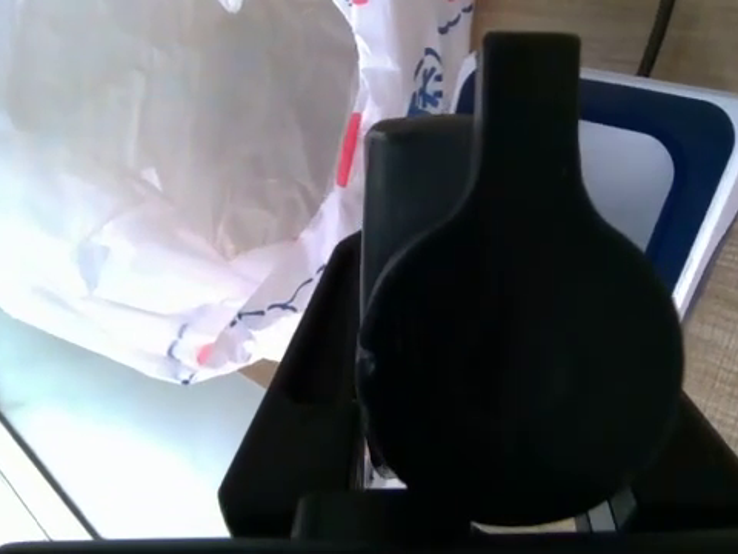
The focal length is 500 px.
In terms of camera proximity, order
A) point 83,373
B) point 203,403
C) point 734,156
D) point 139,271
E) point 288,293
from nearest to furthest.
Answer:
point 734,156 → point 288,293 → point 139,271 → point 203,403 → point 83,373

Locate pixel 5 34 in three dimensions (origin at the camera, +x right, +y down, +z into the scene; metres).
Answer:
(-0.198, -0.133, 0.287)

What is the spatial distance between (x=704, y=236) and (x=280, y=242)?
0.735 feet

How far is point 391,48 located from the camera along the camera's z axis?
0.168 meters

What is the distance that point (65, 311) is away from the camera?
239mm

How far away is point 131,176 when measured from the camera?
0.310m

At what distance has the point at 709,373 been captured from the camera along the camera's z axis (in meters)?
0.178

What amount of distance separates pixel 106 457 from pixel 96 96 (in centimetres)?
177.1

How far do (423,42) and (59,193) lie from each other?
0.698 ft

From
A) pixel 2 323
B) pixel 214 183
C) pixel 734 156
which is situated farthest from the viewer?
pixel 2 323

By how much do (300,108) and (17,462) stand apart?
7.883ft

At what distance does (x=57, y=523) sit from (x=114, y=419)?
536mm

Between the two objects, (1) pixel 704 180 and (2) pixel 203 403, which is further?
(2) pixel 203 403

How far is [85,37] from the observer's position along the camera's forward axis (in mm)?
313

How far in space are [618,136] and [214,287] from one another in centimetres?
20.2

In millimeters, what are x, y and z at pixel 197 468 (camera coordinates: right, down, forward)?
(-488, 549, 1475)

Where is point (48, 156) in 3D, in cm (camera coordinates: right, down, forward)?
(-17.7, -6.7, 28.9)

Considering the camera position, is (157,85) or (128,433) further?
(128,433)

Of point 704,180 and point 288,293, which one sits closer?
point 704,180

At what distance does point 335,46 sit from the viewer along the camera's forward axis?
0.293 meters

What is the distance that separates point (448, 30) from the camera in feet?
0.658

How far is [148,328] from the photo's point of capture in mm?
228

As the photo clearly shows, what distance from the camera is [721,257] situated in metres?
0.176
